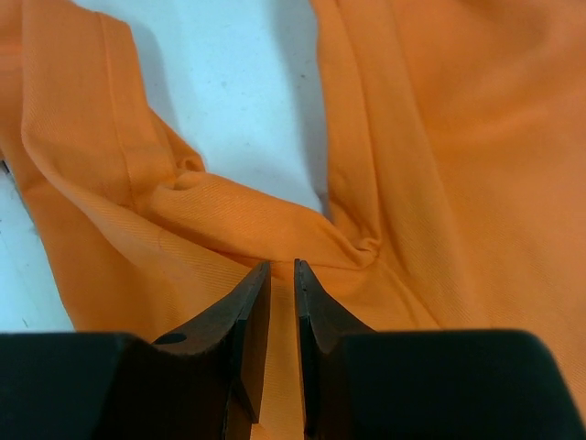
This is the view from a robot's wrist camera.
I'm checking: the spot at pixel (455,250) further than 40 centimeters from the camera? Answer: no
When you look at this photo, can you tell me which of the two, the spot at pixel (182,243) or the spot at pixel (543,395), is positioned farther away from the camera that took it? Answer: Ranking the spot at pixel (182,243) and the spot at pixel (543,395) by depth, the farther comes out as the spot at pixel (182,243).
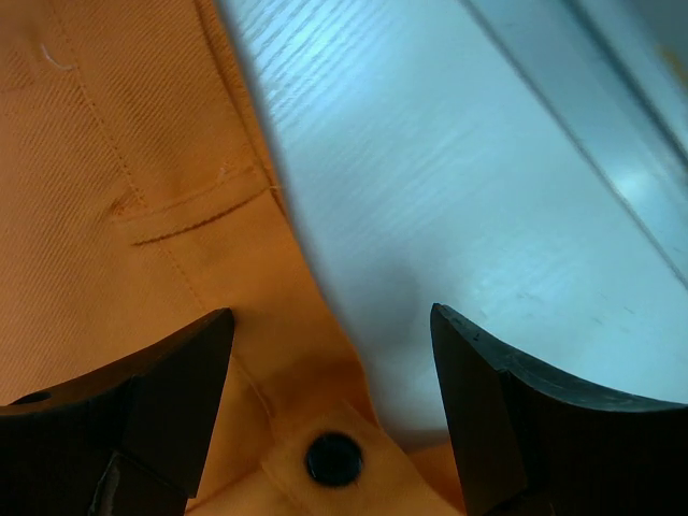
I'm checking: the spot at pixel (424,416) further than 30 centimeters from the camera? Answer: no
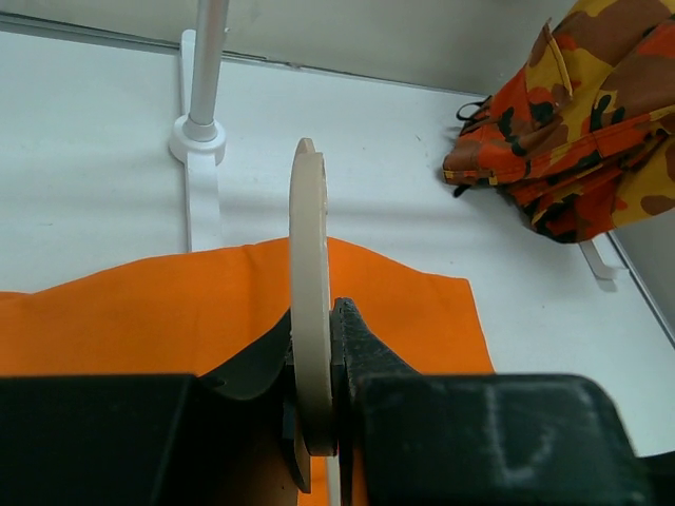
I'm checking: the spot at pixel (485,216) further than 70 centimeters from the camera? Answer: no
